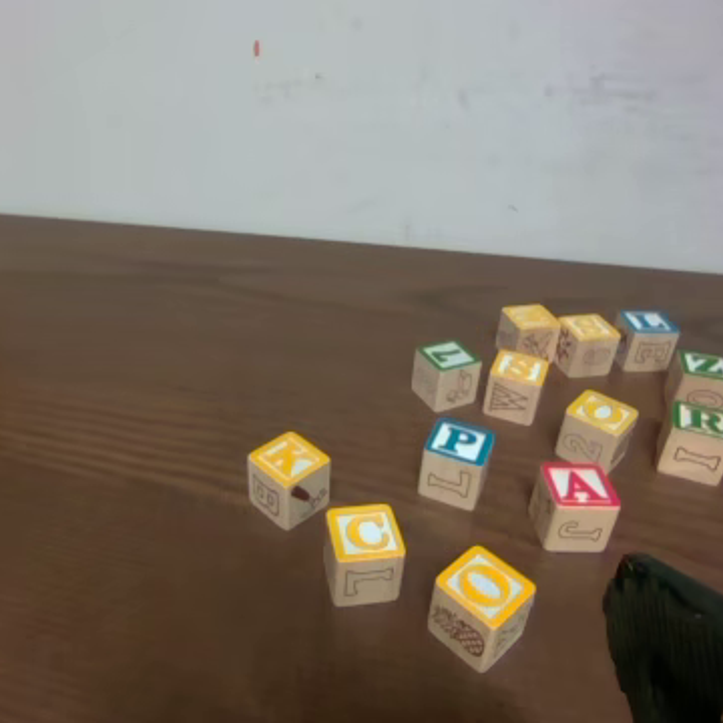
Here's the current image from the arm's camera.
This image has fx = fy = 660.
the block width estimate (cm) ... 3.9
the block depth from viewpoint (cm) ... 29.3
